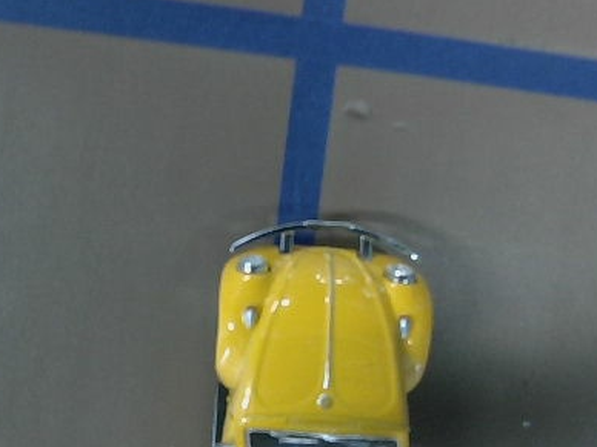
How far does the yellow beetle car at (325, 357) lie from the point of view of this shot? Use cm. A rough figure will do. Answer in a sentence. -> The camera is separated from the yellow beetle car at (325, 357) by 15 cm.
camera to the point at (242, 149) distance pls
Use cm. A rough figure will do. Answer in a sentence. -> The point at (242, 149) has a depth from the camera of 18 cm.
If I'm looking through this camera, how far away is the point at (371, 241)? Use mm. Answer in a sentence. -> Along the camera's viewing axis, the point at (371, 241) is 178 mm out.
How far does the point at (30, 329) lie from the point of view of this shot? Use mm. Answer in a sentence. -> In camera coordinates, the point at (30, 329) has a depth of 171 mm.
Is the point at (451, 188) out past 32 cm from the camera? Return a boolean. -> false
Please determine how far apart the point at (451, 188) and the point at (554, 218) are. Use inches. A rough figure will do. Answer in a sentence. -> The 3D distance between the point at (451, 188) and the point at (554, 218) comes to 1 in.
